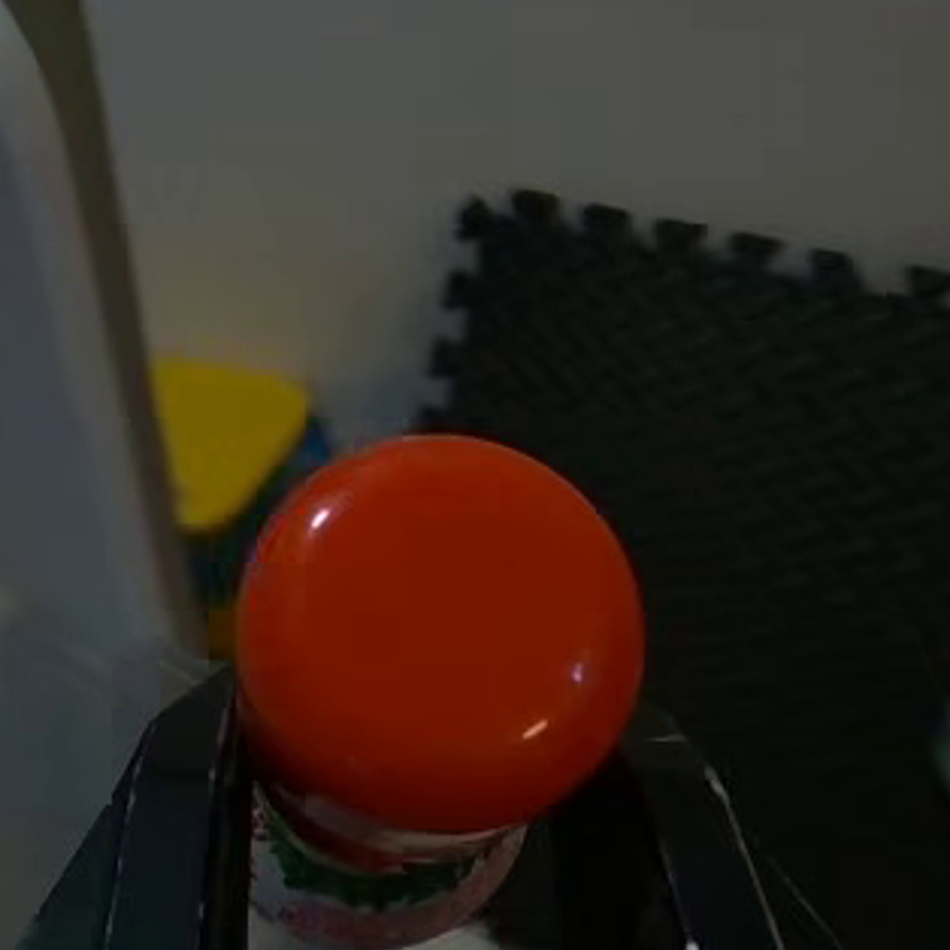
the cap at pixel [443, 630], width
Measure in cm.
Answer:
2.8 centimetres
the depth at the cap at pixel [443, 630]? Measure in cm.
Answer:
8.2 centimetres
